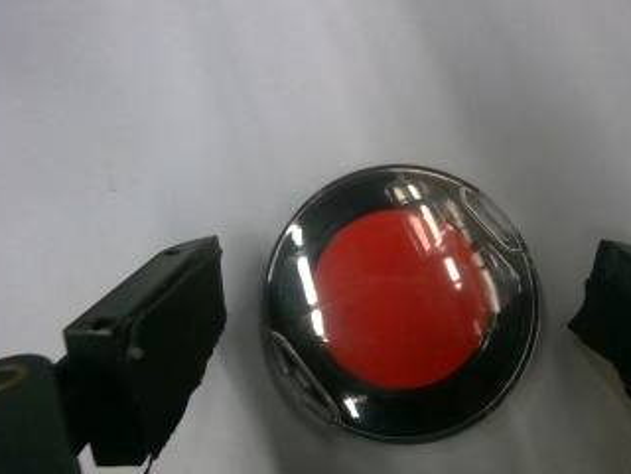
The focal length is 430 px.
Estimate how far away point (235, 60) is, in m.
0.118
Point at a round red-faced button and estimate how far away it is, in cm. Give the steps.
Pixel: (399, 283)
Endpoints: (381, 212), (422, 385)
Apparent span = sqrt((422 - 381)**2 + (385 - 212)**2) = 178 px
Actual span ~ 3.9 cm
Depth = focal length * actual span / apparent span = 430 * 3.9 / 178 = 9.4 cm
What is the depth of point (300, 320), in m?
0.096
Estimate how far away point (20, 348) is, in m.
0.104
